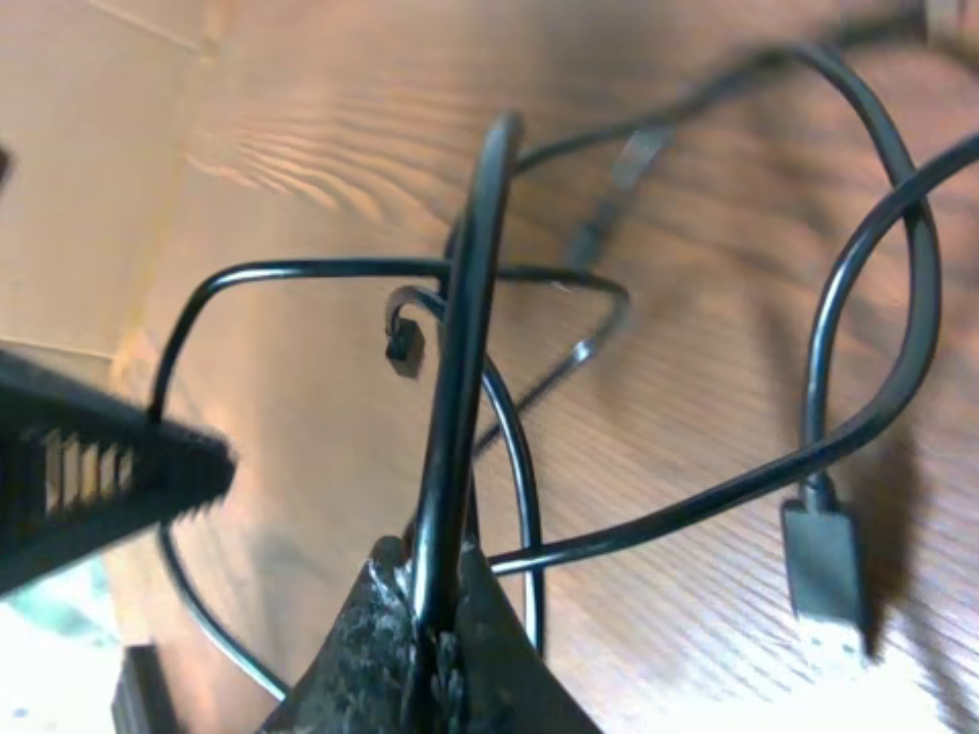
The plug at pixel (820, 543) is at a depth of 153 mm.
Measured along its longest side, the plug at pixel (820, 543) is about 39 mm.
